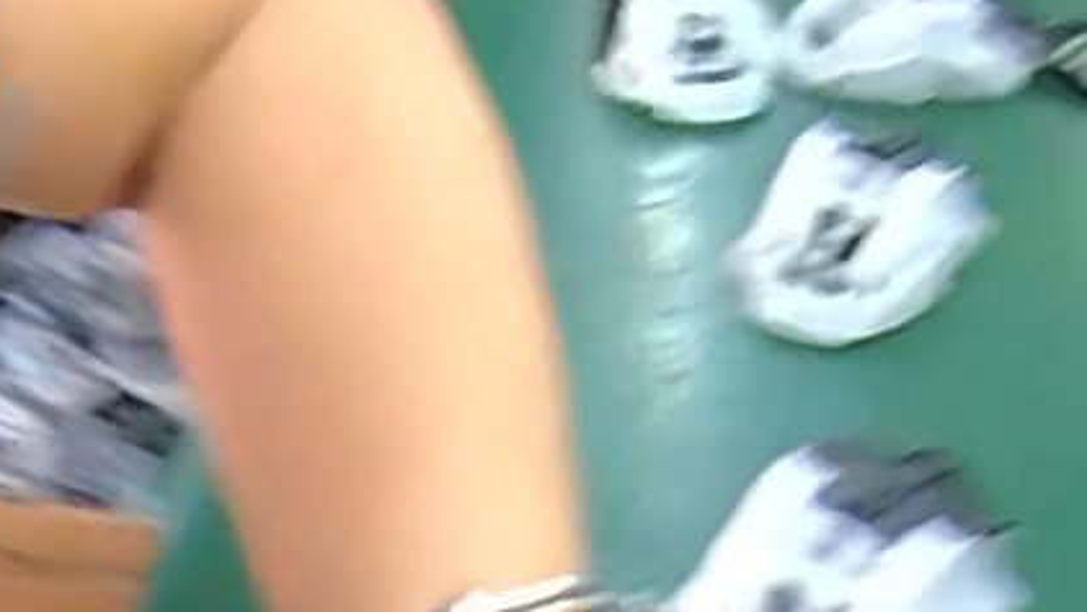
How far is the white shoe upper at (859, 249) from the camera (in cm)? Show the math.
Opposite edges: (916, 145), (799, 345)
Actual size ~ 7.8 cm
Size in pixels = sqrt((916 - 799)**2 + (345 - 145)**2) = 232 px
Focal length ~ 1590 px
Depth = focal length * actual size / size in pixels = 1590 * 7.8 / 232 = 53.5 cm
